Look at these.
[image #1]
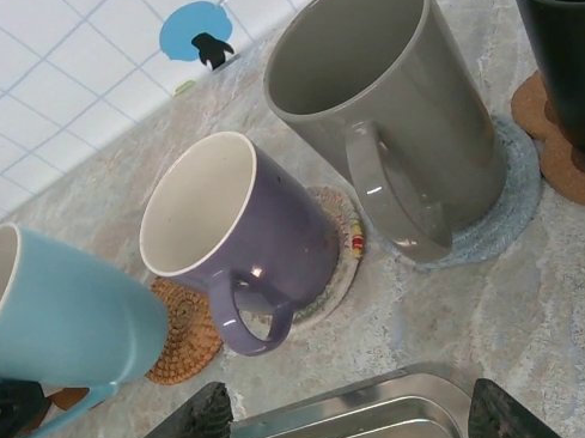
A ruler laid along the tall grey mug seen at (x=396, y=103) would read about 0.134 meters.
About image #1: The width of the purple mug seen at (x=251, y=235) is 0.079 meters.
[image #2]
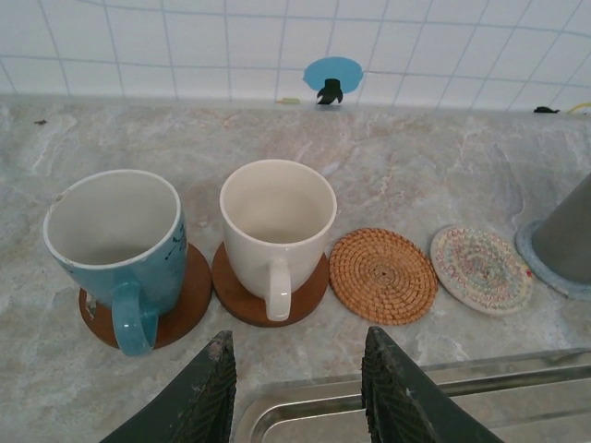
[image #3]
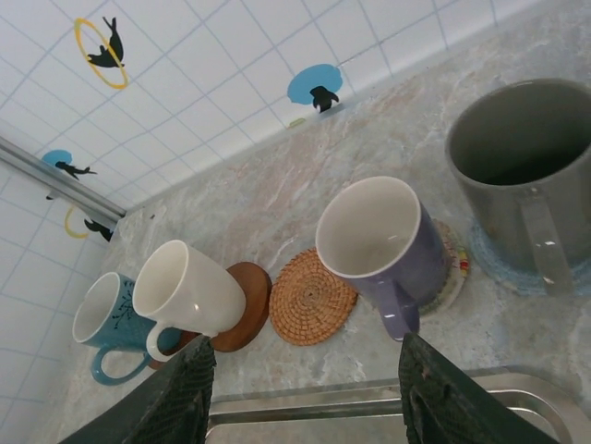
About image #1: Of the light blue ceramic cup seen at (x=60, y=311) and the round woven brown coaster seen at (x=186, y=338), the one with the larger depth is the round woven brown coaster.
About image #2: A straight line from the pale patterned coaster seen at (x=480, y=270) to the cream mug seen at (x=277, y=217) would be 0.218 meters long.
